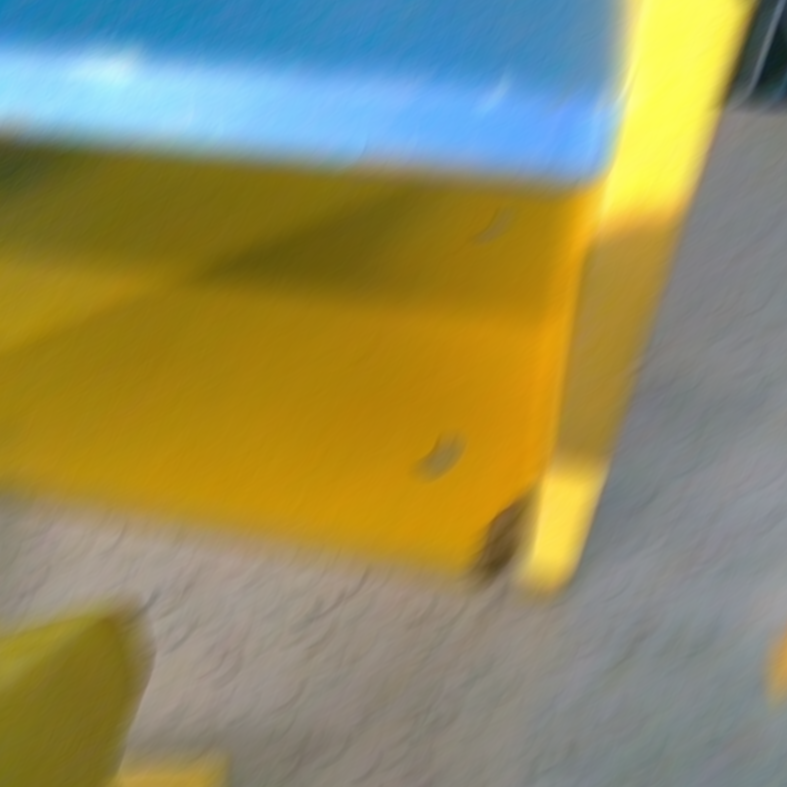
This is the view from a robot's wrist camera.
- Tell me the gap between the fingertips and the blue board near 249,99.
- 8.2 centimeters
